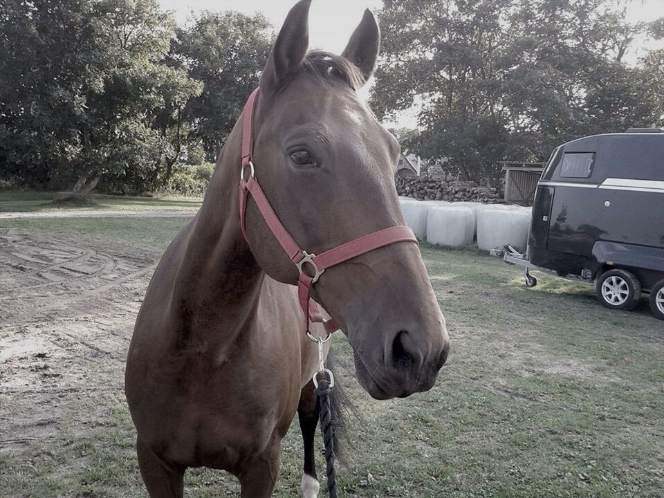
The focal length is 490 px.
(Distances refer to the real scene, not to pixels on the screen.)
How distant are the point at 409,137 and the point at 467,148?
317 cm

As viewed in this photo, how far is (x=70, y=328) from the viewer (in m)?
5.35

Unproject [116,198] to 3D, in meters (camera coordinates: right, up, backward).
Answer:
(-9.64, 2.24, -22.14)

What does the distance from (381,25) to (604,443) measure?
2240 cm

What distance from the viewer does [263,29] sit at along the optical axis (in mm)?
28047

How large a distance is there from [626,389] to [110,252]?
344 inches

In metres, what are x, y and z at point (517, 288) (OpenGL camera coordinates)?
(3.25, -0.70, -8.66)

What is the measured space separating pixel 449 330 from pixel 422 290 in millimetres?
5175

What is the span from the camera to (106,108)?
18922 millimetres

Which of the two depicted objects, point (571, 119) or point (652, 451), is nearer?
point (652, 451)

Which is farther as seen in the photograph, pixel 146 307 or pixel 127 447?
pixel 127 447

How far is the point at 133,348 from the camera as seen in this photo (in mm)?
1972

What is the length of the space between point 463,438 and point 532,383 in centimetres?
136

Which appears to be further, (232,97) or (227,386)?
(232,97)

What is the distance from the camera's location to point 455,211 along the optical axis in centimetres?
1272

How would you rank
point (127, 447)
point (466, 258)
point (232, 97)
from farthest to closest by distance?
point (232, 97)
point (466, 258)
point (127, 447)

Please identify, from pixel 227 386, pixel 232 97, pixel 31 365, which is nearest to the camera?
pixel 227 386

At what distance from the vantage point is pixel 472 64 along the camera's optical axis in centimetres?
2188

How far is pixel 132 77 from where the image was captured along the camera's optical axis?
718 inches

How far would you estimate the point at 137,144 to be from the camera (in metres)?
19.7

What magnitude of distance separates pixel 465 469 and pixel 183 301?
246cm

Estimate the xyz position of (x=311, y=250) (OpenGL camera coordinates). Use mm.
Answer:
(-55, -3, -1327)

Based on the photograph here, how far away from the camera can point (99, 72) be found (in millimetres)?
17812
